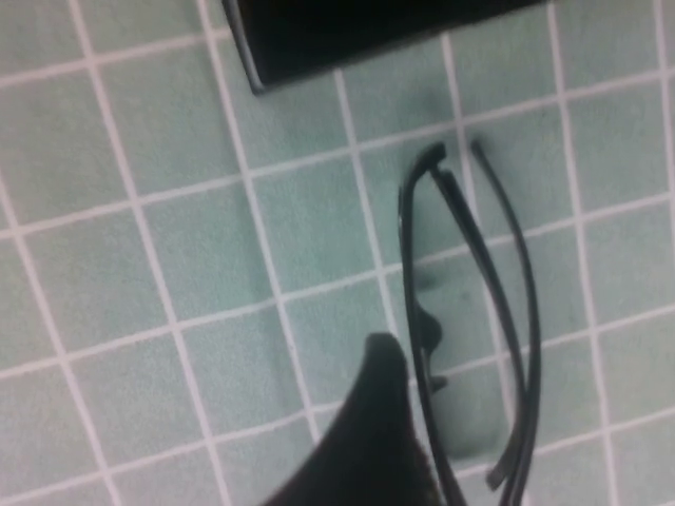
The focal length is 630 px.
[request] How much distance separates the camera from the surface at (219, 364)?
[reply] About 0.235 meters.
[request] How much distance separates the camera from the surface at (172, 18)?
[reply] About 0.208 meters.
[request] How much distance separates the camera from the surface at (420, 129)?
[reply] About 0.229 meters.
